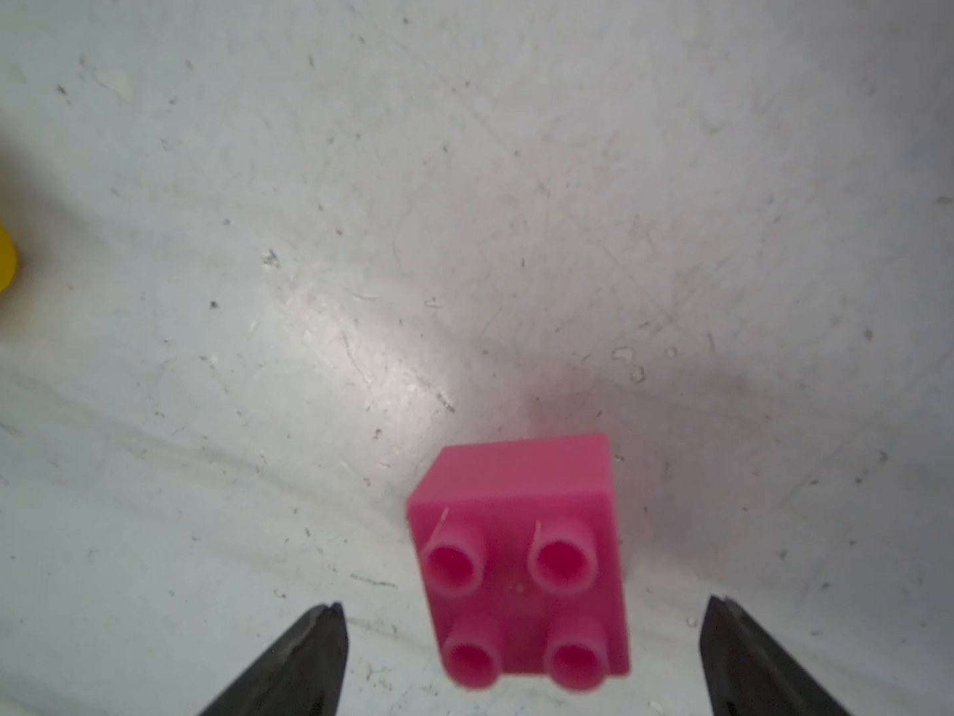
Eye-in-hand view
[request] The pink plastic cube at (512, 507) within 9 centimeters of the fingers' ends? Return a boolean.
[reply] true
